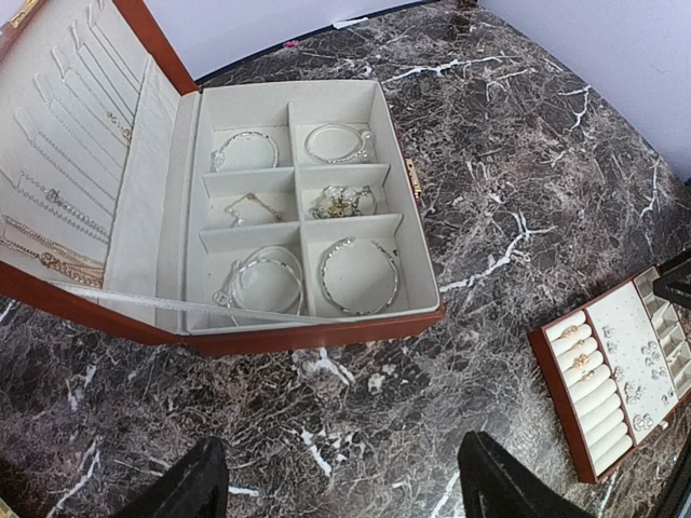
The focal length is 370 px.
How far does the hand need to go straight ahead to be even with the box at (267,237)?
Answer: About 0.209 m.
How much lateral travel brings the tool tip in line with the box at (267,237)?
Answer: Left 0.058 m.
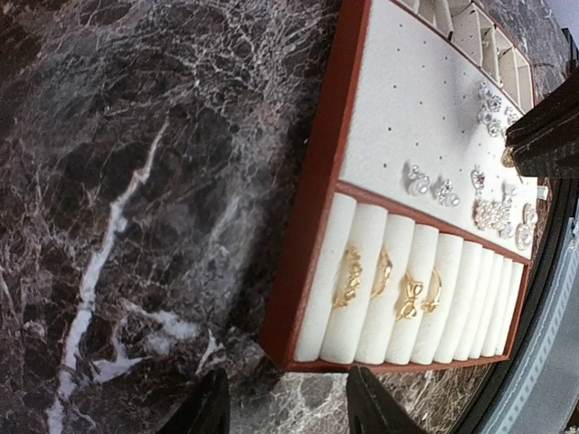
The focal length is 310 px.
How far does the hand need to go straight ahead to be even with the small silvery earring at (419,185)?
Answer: About 0.041 m.
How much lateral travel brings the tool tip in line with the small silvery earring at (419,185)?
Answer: Right 0.049 m.
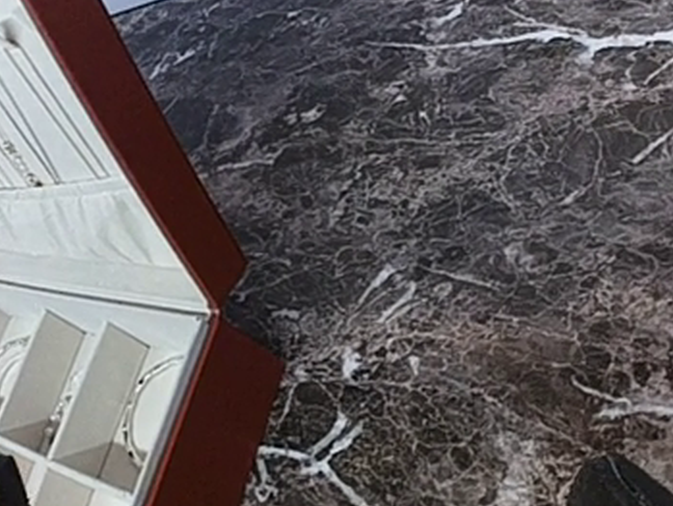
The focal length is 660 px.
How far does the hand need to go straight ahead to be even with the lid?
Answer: About 0.197 m.
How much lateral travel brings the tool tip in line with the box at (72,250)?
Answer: Left 0.113 m.
